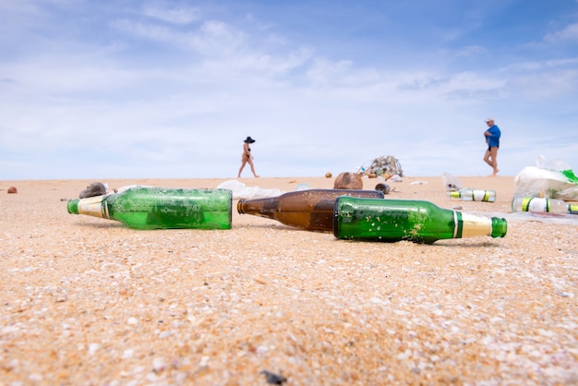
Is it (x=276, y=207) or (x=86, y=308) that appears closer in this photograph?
(x=86, y=308)

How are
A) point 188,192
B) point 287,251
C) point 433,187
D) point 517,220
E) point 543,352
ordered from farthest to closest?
point 433,187 → point 517,220 → point 188,192 → point 287,251 → point 543,352

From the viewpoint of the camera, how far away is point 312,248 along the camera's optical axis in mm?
2094

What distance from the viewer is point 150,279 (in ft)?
4.84

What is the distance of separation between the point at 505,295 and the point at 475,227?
2.43 ft

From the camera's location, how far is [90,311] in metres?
1.19

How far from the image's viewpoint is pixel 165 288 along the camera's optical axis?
137cm

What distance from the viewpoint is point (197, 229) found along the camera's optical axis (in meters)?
2.60

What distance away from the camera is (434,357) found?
995mm

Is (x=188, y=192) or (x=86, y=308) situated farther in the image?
(x=188, y=192)

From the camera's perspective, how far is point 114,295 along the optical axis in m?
1.32

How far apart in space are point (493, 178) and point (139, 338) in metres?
11.2

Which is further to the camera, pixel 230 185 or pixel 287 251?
pixel 230 185

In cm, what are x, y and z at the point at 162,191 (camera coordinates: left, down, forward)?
(78, -1, 260)

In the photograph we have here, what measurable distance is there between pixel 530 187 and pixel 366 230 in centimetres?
357

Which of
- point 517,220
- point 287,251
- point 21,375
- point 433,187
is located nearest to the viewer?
point 21,375

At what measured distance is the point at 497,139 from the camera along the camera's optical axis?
1130 cm

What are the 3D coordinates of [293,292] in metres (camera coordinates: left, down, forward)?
(-0.01, 0.32, 1.36)

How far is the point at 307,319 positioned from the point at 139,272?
737 millimetres

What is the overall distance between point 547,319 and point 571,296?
0.30 meters

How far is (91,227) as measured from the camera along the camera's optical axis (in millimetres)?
2641

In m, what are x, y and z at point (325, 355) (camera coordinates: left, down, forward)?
(-0.08, 0.37, 0.96)

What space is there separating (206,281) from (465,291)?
2.94ft
